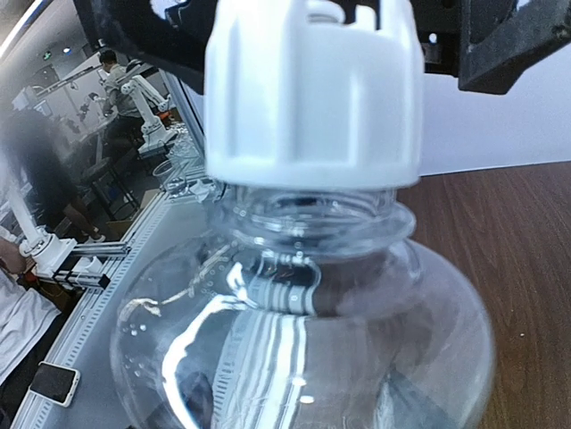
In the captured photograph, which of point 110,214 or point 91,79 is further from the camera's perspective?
point 91,79

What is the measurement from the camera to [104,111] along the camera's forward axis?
2976mm

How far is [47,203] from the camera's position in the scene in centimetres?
202.8

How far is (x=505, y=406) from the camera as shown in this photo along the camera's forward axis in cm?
22.6

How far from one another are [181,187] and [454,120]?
73.2cm

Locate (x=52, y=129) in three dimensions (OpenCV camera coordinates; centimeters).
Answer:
(-248.3, -87.2, 240.3)

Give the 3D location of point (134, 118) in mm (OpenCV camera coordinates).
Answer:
(-1693, -1025, 2892)

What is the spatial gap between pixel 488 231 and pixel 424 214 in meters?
0.12

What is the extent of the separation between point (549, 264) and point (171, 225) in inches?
30.93

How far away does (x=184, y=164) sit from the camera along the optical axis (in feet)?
3.13

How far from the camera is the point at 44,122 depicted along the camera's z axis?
2.19 m

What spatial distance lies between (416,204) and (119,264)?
26.89 inches

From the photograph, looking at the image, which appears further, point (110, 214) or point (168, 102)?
point (110, 214)

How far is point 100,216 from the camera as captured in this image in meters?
2.60

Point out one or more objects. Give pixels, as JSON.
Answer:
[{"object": "clear bottle", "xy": [302, 339]}]

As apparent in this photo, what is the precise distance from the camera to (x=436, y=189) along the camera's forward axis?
0.54 meters

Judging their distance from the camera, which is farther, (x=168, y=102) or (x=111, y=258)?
(x=168, y=102)

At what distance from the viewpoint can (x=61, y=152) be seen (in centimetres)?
233.9
